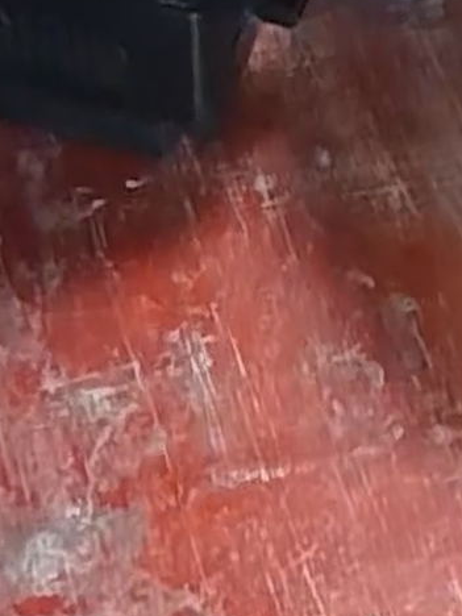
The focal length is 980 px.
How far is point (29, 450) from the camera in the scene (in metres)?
0.203

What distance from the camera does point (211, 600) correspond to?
0.188 meters

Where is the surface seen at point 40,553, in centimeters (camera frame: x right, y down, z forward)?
(-3.6, 4.6, 19.3)

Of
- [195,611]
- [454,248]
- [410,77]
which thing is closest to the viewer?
[195,611]

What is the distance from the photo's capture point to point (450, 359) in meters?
0.218

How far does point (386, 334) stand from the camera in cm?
22.0

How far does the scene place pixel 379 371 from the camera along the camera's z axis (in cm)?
21.5

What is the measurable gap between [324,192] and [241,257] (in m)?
0.030

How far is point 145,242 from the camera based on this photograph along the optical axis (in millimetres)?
232

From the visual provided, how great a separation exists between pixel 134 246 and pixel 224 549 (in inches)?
2.95

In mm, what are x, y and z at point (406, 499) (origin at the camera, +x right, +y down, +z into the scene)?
(36, 39, 200)

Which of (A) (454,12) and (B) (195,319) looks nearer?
(B) (195,319)

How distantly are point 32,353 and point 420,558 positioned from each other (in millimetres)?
92

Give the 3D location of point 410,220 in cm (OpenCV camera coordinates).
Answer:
(4.4, -2.2, 23.9)

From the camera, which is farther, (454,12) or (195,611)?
(454,12)

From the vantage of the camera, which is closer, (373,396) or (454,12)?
(373,396)

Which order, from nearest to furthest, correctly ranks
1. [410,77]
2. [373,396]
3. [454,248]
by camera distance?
[373,396]
[454,248]
[410,77]

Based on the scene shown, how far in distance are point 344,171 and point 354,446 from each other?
75 millimetres

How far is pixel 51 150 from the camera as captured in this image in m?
0.246

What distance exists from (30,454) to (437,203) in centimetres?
11.5

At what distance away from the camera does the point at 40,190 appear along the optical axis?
9.48 inches

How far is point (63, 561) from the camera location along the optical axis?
0.192 meters

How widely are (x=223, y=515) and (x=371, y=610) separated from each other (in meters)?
0.034
